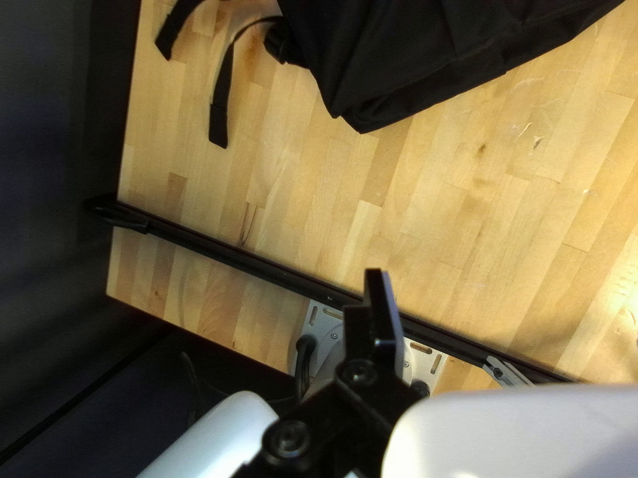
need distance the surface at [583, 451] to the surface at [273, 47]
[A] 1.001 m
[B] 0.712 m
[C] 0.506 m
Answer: C
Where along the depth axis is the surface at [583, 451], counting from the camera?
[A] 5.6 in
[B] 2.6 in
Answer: B
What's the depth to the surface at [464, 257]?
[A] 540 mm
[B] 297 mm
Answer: A
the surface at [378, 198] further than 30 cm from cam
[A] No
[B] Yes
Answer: B
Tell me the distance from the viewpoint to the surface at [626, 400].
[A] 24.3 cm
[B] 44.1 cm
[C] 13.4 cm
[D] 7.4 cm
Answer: D
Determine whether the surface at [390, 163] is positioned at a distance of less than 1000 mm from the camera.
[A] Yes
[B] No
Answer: A
